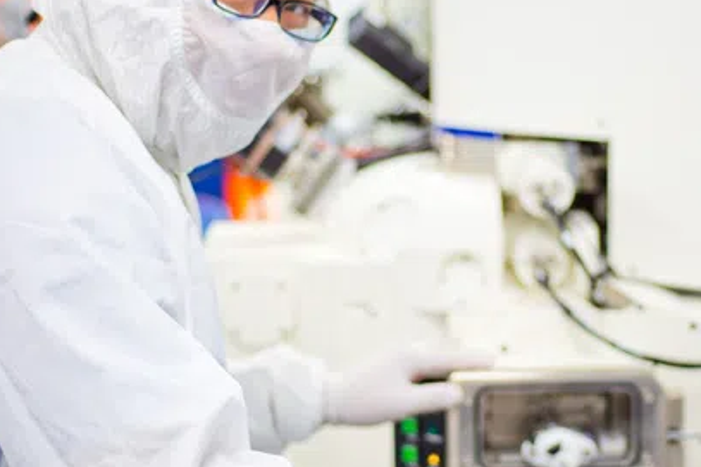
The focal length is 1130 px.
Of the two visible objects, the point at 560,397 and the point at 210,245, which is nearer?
the point at 560,397

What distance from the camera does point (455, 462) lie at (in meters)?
1.30

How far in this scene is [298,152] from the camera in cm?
194

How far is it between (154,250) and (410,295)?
2.26 ft

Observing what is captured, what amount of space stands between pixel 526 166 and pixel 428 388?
0.41 m

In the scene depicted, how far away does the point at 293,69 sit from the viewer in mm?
1041

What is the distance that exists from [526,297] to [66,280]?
94 centimetres

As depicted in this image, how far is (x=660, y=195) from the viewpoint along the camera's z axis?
56.9 inches

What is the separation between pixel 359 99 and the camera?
2893mm

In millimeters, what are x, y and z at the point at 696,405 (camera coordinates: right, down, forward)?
(426, 213, 1355)

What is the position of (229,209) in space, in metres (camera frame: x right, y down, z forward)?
(-0.33, -0.07, 3.15)

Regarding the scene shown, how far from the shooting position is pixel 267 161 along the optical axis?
1.94 m

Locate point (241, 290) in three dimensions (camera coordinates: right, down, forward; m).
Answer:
(-0.15, 0.08, 1.56)

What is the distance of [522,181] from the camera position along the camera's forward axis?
153 centimetres

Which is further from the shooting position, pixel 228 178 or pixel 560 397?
pixel 228 178

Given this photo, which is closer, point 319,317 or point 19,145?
point 19,145

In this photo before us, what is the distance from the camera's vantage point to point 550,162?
1537 millimetres

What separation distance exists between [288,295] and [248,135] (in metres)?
0.51

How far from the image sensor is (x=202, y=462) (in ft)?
2.57

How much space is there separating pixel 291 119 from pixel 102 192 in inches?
45.7

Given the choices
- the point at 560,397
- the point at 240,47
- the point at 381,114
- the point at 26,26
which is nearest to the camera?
the point at 240,47

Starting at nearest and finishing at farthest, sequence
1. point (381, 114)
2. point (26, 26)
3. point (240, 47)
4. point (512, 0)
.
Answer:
point (240, 47), point (512, 0), point (26, 26), point (381, 114)

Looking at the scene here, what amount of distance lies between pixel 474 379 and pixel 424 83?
963 millimetres
